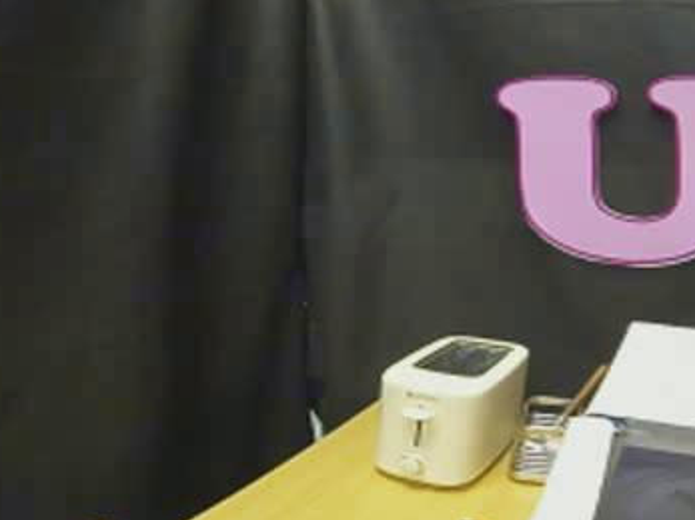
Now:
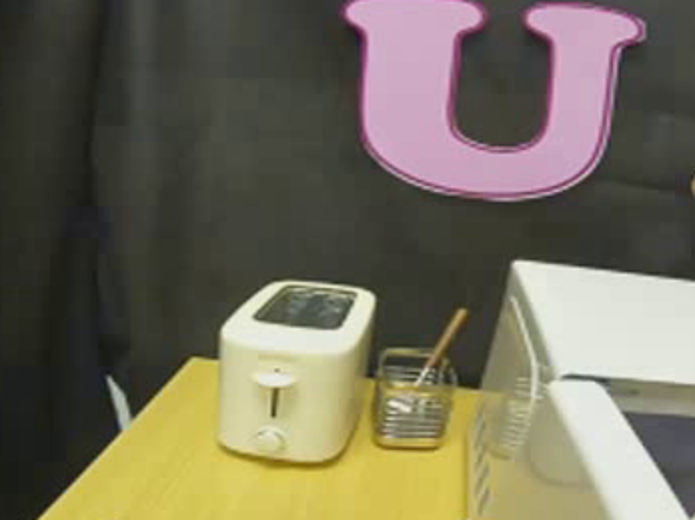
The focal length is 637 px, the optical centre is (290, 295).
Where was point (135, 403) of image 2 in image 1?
[325, 432]
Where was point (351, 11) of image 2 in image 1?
[503, 96]
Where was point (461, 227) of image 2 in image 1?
[614, 291]
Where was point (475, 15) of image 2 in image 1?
[606, 94]
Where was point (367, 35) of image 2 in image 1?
[518, 118]
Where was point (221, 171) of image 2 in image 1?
[407, 240]
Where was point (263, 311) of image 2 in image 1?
[426, 360]
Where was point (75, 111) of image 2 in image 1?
[284, 190]
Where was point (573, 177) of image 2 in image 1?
out of view
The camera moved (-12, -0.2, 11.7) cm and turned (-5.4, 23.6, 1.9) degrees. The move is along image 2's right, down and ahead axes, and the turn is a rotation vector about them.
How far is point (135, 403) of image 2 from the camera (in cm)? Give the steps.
In image 1: (325, 432)
Lens distortion: too large to triangulate
Depth ≈ 82.7 cm
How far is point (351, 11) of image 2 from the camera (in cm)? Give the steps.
In image 1: (503, 96)
Lens distortion: too large to triangulate
Depth ≈ 64.8 cm
